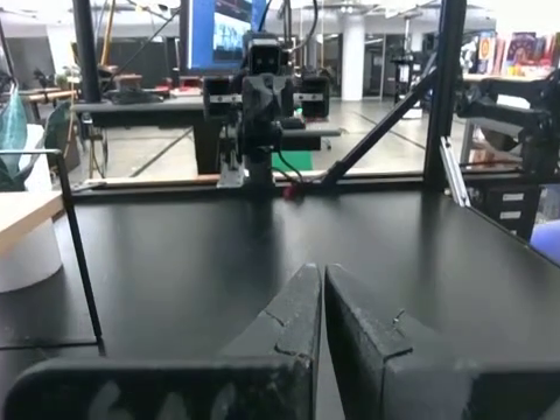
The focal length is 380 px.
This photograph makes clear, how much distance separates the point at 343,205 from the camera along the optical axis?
2.235 feet

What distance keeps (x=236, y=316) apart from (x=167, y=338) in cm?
7.0

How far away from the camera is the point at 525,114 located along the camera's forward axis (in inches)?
29.69

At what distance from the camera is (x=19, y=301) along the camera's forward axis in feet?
1.38

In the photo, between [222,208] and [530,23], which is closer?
[222,208]

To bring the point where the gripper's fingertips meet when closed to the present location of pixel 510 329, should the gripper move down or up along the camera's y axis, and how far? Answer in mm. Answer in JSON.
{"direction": "down", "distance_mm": 94}

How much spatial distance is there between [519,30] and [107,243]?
3540 millimetres

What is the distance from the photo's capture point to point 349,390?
0.08m

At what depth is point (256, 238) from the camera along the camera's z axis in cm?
56.1

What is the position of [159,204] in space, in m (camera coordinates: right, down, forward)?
(-0.224, -0.009, 0.706)

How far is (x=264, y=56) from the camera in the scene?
0.57 m

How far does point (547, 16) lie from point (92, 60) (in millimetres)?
3494

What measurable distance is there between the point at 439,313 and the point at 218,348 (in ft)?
0.73

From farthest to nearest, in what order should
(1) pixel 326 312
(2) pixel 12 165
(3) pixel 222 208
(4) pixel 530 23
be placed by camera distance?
(4) pixel 530 23, (3) pixel 222 208, (2) pixel 12 165, (1) pixel 326 312

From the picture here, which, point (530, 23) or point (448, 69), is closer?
point (448, 69)

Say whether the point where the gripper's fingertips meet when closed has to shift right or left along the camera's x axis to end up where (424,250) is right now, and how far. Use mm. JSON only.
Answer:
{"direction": "right", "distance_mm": 186}

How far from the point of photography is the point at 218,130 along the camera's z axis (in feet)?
3.68

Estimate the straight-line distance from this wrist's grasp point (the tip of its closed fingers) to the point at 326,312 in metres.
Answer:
0.02

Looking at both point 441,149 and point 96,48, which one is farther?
point 96,48

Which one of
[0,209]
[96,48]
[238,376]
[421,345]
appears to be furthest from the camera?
[96,48]

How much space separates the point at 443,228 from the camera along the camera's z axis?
1.912 ft

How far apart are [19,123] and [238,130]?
339 mm

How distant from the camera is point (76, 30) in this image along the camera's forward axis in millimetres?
1116

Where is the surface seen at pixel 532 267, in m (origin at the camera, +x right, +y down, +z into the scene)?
(0.315, 0.072, 0.460)

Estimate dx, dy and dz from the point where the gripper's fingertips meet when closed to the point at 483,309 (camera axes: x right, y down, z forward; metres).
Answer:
(0.198, 0.083, 0.275)

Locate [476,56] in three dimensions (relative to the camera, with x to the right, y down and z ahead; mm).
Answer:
(1698, -1325, 3218)

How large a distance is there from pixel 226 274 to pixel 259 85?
0.865 feet
